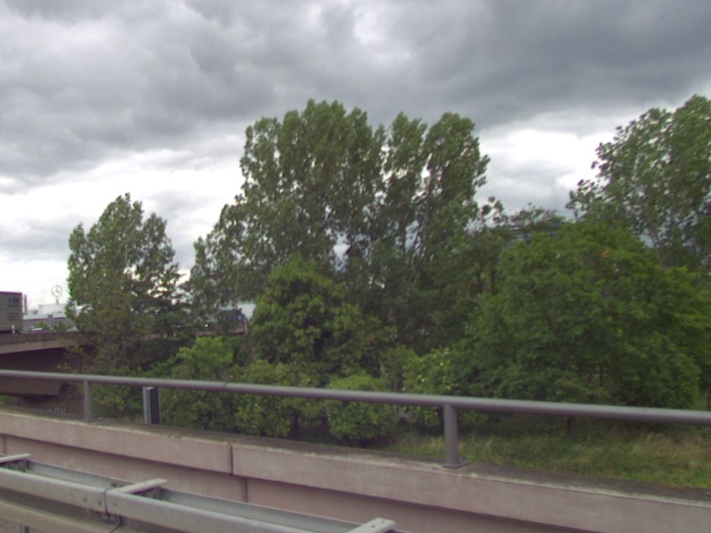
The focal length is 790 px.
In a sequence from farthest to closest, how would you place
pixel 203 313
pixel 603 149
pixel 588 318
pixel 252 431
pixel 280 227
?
pixel 603 149
pixel 203 313
pixel 280 227
pixel 252 431
pixel 588 318

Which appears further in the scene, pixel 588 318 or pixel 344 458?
pixel 344 458

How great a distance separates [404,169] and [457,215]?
5.43 meters

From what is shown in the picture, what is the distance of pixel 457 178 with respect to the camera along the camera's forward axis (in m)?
59.2

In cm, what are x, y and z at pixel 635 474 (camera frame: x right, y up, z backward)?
(1410, -1048, -4369)

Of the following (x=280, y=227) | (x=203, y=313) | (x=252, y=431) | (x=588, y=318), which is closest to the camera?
(x=588, y=318)

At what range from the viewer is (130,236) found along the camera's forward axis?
6056 cm

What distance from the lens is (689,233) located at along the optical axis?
2793 inches

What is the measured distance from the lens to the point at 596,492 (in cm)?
4102

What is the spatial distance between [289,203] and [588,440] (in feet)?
79.7

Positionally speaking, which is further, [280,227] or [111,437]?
[280,227]

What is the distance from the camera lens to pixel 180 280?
6570cm

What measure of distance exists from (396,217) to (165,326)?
791 inches

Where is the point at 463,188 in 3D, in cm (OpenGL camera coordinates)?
(741, 538, -6003)

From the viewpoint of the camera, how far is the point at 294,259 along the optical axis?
2102 inches

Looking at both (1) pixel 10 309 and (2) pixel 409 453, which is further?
(1) pixel 10 309

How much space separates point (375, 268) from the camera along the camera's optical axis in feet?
192

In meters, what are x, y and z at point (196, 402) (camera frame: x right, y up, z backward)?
(-9.30, -7.71, -45.14)

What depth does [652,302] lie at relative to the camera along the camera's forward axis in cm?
4992

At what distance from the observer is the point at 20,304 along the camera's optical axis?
58467 mm

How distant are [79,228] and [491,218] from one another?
32.9 m

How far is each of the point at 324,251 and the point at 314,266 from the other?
14.8ft

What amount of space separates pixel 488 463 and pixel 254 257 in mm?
26220
